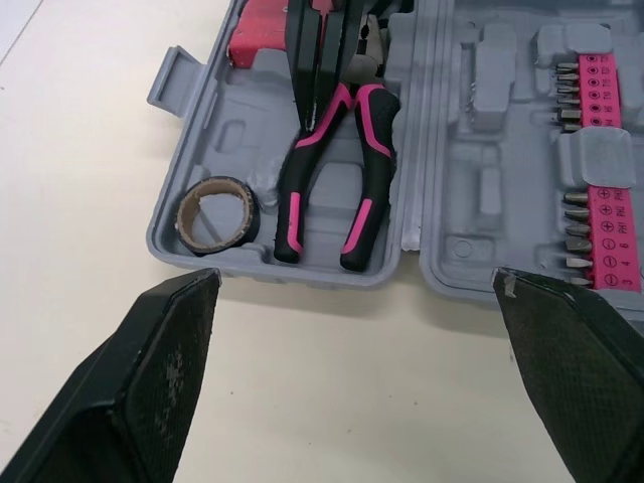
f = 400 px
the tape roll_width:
4.1 cm
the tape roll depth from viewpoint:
20.1 cm
